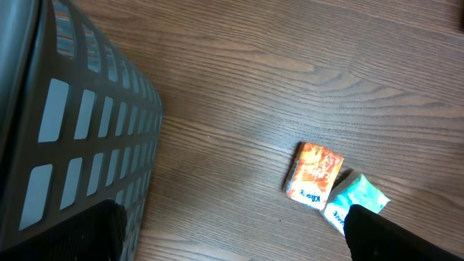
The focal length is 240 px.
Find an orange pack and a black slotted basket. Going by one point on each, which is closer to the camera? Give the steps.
Orange pack: at (316, 167), depth ≈ 30.3 cm
Black slotted basket: at (83, 107), depth ≈ 11.9 cm
Compare the depths: 11.9 < 30.3
Closer: black slotted basket
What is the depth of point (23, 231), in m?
0.092
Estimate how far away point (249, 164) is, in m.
0.332
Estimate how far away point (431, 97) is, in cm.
32.6
